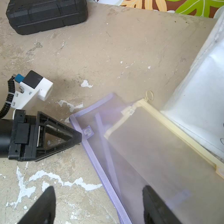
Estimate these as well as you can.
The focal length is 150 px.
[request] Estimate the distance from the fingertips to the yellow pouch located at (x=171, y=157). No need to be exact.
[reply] The gap is 9 in.
